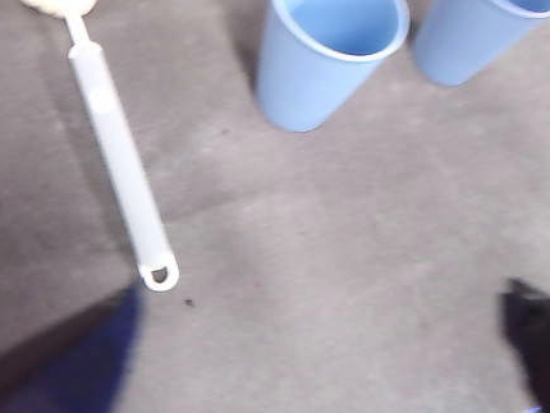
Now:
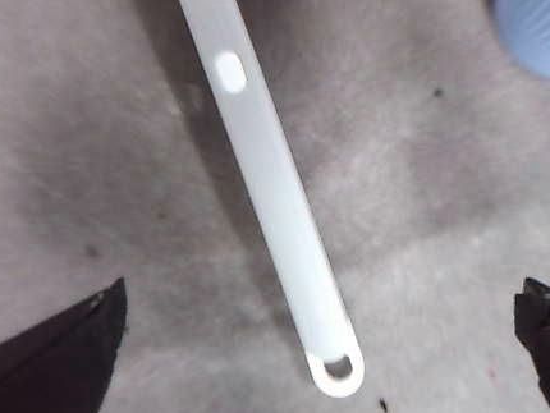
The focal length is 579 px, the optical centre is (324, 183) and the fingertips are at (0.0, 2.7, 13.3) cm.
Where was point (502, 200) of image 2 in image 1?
[262, 189]
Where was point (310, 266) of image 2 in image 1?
[145, 210]
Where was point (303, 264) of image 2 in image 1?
[141, 208]
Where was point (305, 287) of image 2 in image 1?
[140, 222]
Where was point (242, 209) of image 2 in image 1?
[101, 183]
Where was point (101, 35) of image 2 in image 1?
[15, 82]
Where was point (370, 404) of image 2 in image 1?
[180, 302]
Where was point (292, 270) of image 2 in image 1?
[133, 211]
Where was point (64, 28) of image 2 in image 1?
out of view
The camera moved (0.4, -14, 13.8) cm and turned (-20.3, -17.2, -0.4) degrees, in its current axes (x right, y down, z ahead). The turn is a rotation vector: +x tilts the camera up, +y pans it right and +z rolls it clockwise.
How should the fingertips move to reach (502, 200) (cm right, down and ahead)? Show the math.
In image 1: (262, 189)
Lens distortion: small
Corrected for the turn = (262, 189) rotated by (20.3, 17.2, 0.4) degrees = (442, -27)
Parallax in y = -27 - 200 = -227 px
Pixels from centre = -27 - 183 = -210 px
Depth = (focal length * move down - pixels from centre * move ahead) / parallax = (579 * (-14) - (-210) * 13.8) / (-227) = (-8106 - (-2898)) / (-227) = -5208 / (-227) = 22.9 cm
Right of the camera = (x - centre x) * depth / focal length = (502 - 324) * 22.9 / 579 = 7.0 cm
Down from the camera = (y - centre y) * depth / focal length = (200 - 183) * 22.9 / 579 = 0.7 cm
From the fingertips = (right, down, depth) - fingertips = (7.0, 0.7, 22.9) - (0.0, 2.7, 13.3) = (7.0, -2.0, 9.6) cm
Between the fingers? no
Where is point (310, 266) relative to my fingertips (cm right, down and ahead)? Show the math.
In image 1: (145, 210)
Lens distortion: small
Corrected for the turn = (145, 210) rotated by (20.3, 17.2, 0.4) degrees = (322, 0)
Parallax in y = 0 - 266 = -266 px
Pixels from centre = 0 - 183 = -183 px
Depth = (focal length * move down - pixels from centre * move ahead) / parallax = (579 * (-14) - (-183) * 13.8) / (-266) = (-8106 - (-2525.4)) / (-266) = -5580.6 / (-266) = 21.0 cm
Right of the camera = (x - centre x) * depth / focal length = (310 - 324) * 21.0 / 579 = -0.5 cm
Down from the camera = (y - centre y) * depth / focal length = (266 - 183) * 21.0 / 579 = 3.0 cm
From the fingertips = (right, down, depth) - fingertips = (-0.5, 3.0, 21.0) - (0.0, 2.7, 13.3) = (-0.5, 0.3, 7.7) cm
Between the fingers? no
